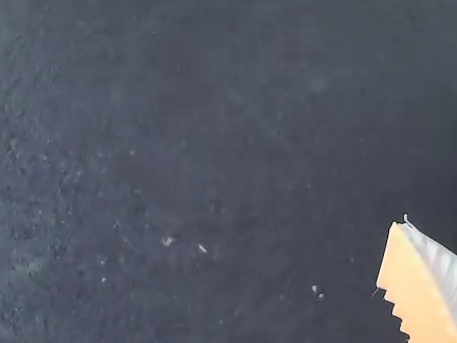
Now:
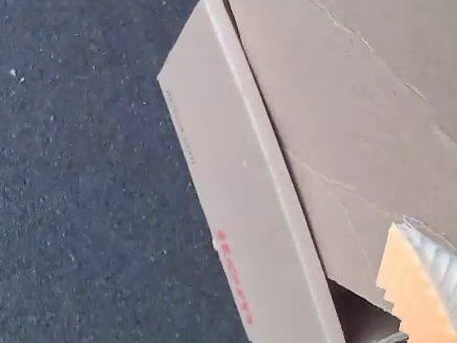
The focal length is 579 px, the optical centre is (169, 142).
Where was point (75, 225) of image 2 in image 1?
out of view
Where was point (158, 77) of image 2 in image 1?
hidden
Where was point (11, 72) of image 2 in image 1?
[311, 284]
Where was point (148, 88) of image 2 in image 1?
hidden
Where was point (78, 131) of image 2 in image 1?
[359, 342]
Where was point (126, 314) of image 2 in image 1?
out of view
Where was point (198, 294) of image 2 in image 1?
out of view
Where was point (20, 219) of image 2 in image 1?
out of view
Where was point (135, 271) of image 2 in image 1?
out of view
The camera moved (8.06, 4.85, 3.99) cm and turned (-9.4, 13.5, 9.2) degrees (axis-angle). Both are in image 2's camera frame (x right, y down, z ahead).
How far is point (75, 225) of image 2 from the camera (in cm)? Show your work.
In image 1: out of view, so can't triangulate
Depth ≈ 23.7 cm
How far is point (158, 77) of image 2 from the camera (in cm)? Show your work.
In image 1: hidden, so can't triangulate
Depth ≈ 25.4 cm
